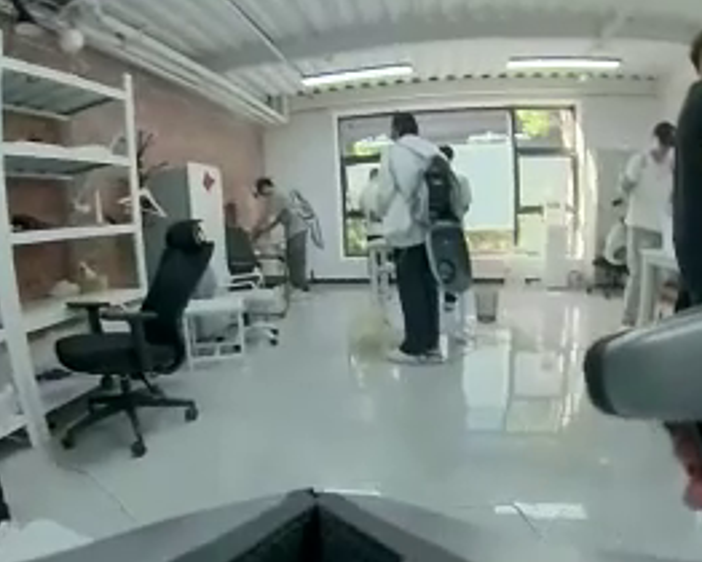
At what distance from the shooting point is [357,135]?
5643 millimetres

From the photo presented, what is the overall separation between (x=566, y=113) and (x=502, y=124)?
3.198 ft

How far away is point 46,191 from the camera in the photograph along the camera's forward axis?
222.2 cm

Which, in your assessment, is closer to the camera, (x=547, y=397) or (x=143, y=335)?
(x=143, y=335)

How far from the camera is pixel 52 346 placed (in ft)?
7.102

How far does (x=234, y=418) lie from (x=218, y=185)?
2.302m

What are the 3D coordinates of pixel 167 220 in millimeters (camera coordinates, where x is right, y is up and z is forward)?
(-1448, 490, 2985)

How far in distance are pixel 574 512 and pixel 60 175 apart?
10.945 ft

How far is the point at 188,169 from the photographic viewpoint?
3.028 meters

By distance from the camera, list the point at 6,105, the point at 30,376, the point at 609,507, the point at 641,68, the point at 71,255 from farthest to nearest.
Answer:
1. the point at 641,68
2. the point at 71,255
3. the point at 6,105
4. the point at 30,376
5. the point at 609,507

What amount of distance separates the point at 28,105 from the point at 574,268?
6075mm

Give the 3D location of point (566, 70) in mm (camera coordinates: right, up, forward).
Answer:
(3017, 2899, 4980)

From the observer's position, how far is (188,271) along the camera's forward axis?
192.5 cm

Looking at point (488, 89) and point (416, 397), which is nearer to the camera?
point (416, 397)

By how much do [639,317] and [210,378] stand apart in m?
2.925

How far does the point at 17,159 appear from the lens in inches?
62.65

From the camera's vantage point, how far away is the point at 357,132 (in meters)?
5.635

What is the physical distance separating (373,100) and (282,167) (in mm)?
1635

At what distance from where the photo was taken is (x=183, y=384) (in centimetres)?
236.0

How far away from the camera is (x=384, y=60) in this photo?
14.953 ft

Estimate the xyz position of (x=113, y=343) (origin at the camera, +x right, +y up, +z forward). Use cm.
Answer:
(-109.5, -29.1, 166.7)

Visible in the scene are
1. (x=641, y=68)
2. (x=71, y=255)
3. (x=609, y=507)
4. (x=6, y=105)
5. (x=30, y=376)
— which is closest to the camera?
(x=609, y=507)

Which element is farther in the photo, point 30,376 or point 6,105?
point 6,105
